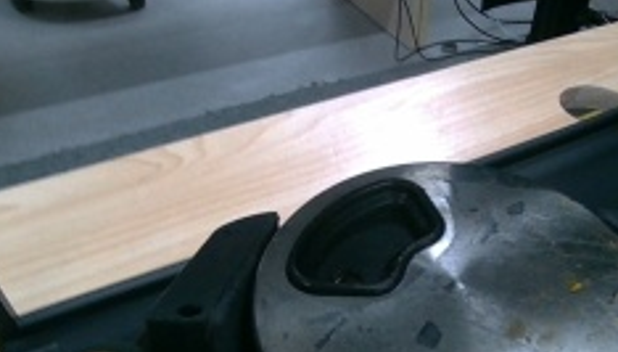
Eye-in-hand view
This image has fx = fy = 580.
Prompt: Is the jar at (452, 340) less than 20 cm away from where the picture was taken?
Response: yes

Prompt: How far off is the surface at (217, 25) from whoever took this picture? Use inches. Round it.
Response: 80 in

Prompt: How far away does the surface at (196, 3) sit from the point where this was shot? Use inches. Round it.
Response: 85 in

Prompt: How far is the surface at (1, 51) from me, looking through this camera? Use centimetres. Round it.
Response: 188 cm

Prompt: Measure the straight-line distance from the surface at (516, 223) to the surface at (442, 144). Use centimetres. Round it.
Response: 27 cm

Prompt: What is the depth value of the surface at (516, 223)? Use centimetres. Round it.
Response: 9 cm

